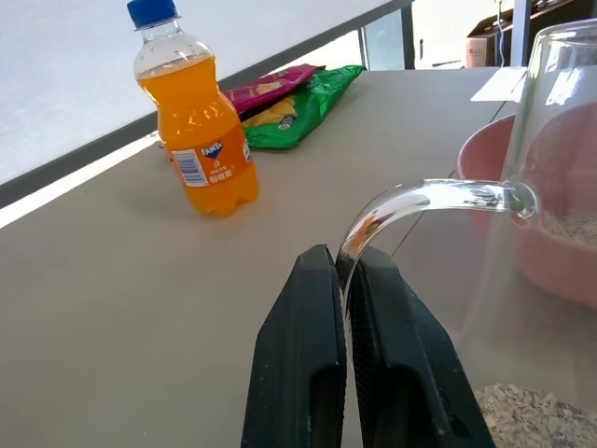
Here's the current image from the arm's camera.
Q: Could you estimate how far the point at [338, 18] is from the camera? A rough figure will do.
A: 103 centimeters
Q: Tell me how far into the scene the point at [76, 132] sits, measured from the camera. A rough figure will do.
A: 55 centimeters
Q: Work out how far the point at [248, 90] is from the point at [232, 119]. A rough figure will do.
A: 18 centimeters
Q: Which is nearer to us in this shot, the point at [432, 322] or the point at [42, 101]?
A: The point at [432, 322]
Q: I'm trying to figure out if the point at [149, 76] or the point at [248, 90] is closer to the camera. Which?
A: The point at [149, 76]
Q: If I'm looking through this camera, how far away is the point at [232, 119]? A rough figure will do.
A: 28 centimeters
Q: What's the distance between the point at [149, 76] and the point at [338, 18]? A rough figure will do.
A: 94 centimeters
